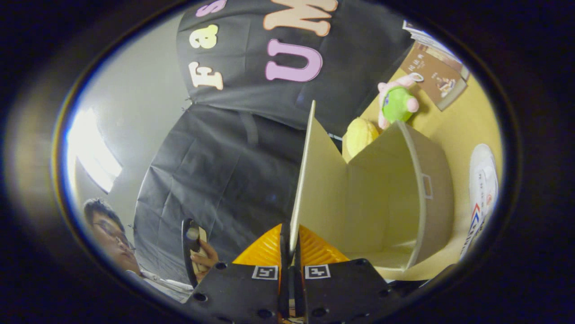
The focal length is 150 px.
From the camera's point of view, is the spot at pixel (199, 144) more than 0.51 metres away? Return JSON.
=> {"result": true}
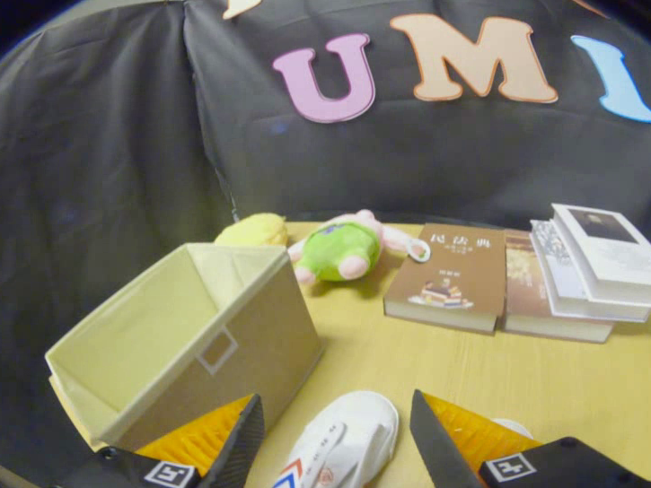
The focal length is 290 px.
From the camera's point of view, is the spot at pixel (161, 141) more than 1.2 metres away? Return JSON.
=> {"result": false}
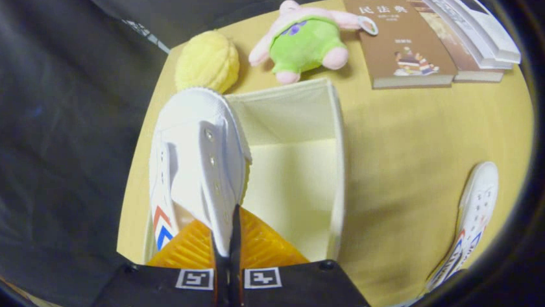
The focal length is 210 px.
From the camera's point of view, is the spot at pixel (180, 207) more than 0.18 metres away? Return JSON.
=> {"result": false}
